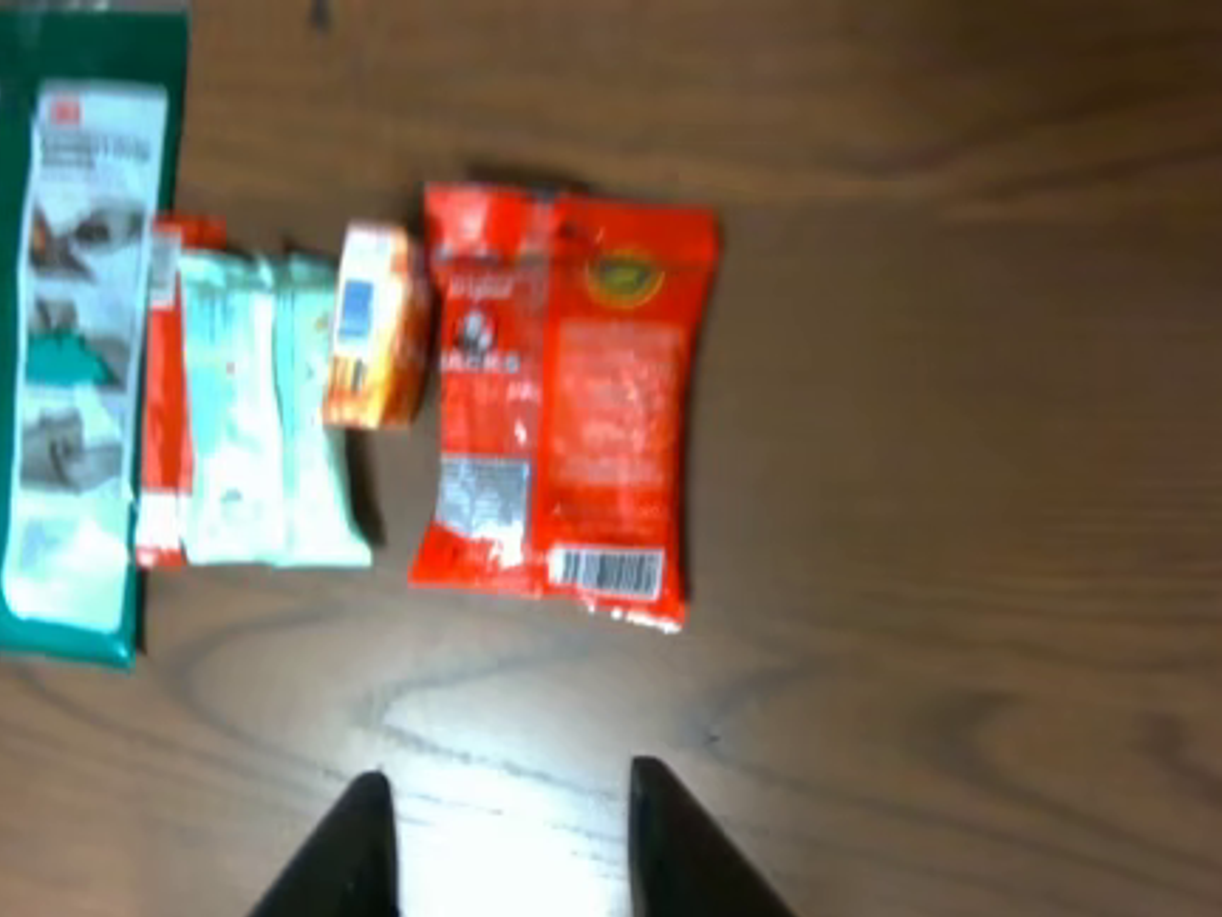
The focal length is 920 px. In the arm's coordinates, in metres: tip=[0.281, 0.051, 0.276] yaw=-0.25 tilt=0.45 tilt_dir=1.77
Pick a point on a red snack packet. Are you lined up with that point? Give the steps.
Red snack packet: at (569, 273)
Going straight down, the gripper lands at: (632, 578)
Error right in the picture ≈ -0.024 m
Error up in the picture ≈ 0.116 m
Picture right, in the arm's axes = (cos(yaw), sin(yaw)) = (cos(-0.25), sin(-0.25)) = (0.969, -0.247)
Picture up, in the arm's axes = (-sin(yaw), cos(yaw)) = (0.247, 0.969)
Move = error right · picture right + error up · picture up = -0.024 · (0.969, -0.247) + 0.116 · (0.247, 0.969) = (0.005, 0.118) m
Target = tip + move = (0.281, 0.051) + (0.005, 0.118) = (0.286, 0.169) m
Distance to move = √(0.005² + 0.118²) = 0.118 m
Lined up (within 0.02 m)? 0.118 ≥ 0.02, so no
